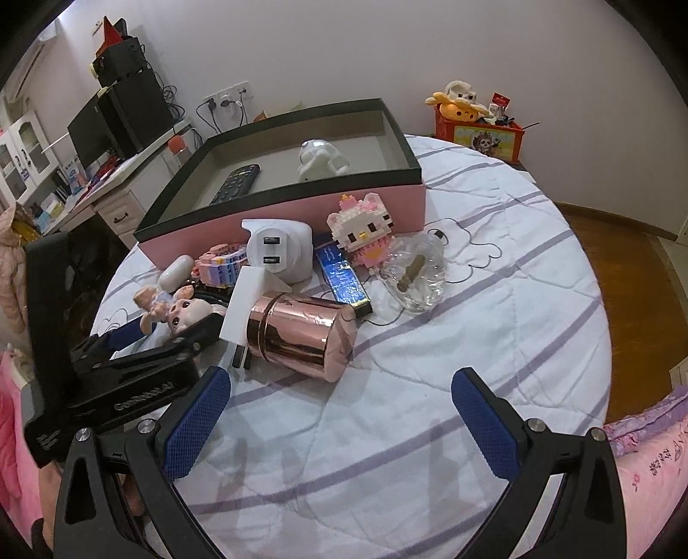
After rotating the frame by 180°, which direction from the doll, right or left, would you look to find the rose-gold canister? left
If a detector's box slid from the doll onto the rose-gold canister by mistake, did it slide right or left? right
